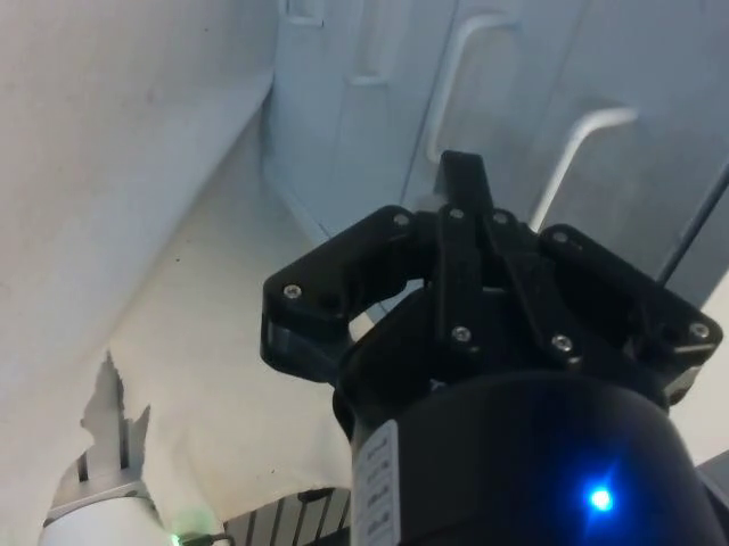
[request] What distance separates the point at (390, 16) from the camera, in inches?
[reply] 13.6 in, roughly.
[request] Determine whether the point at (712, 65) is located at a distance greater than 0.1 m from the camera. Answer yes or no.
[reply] yes
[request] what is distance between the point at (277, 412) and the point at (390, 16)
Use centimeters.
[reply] 52.7 cm
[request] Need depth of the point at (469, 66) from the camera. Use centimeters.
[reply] 30.3 cm, roughly.
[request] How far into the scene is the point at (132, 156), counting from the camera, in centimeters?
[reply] Somewhere near 47.6 cm.
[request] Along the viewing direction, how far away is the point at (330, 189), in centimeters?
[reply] 45.2 cm or so.
